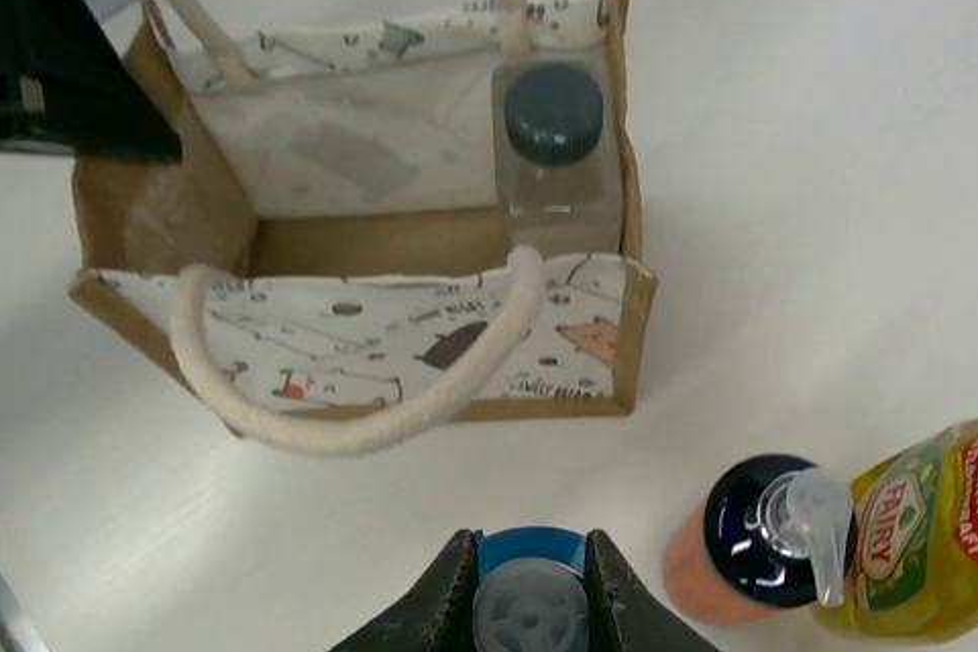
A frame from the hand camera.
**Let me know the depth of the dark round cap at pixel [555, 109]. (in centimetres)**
28.0 centimetres

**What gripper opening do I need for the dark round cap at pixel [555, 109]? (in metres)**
0.035 metres

